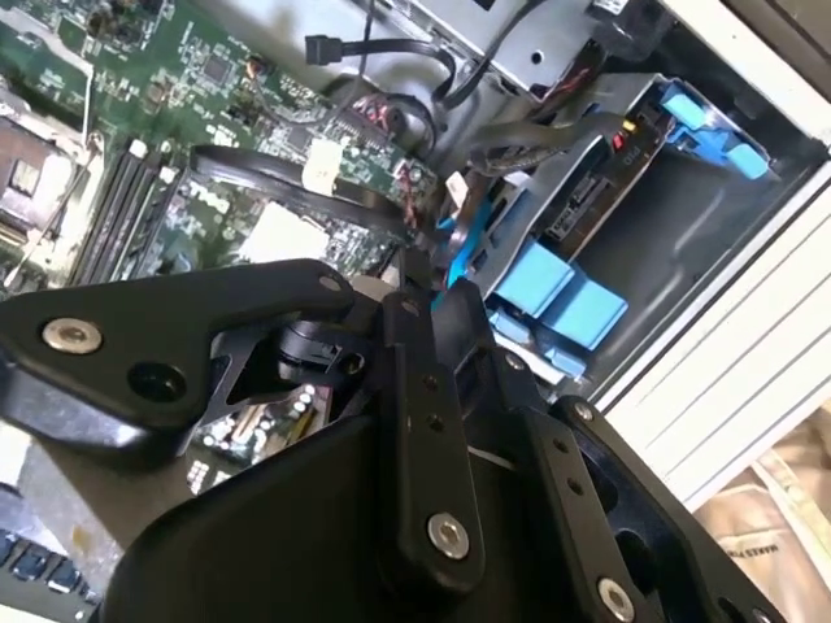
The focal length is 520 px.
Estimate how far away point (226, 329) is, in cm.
8.4
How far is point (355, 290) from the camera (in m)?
0.121
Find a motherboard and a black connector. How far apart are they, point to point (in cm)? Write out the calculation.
Motherboard: at (148, 72), depth ≈ 29.4 cm
Black connector: at (325, 51), depth ≈ 26.5 cm
Difference across the image ≈ 10.7 cm
Depth difference = 29.4 - 26.5 = 2.9 cm
Straight-line distance = √(difference across the image² + depth difference²) = √(10.7² + 2.9²) = 11.1 cm
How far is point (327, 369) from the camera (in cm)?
10.6
